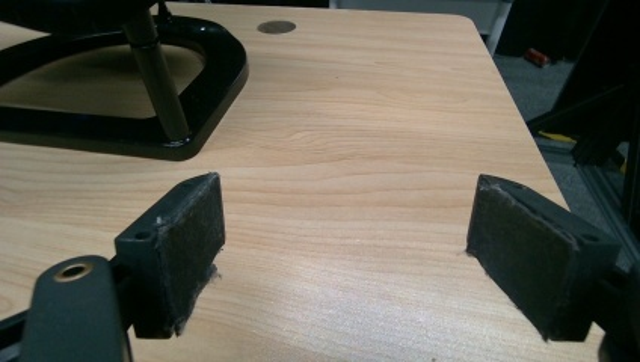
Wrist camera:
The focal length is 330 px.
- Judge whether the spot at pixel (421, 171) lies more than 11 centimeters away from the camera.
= Yes
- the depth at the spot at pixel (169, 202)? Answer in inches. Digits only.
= 3.1
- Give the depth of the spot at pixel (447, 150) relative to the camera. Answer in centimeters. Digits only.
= 23.2
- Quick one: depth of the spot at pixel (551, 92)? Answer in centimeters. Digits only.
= 156.9
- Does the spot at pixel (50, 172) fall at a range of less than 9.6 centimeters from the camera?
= No
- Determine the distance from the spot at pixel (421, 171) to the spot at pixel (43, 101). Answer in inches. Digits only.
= 12.7
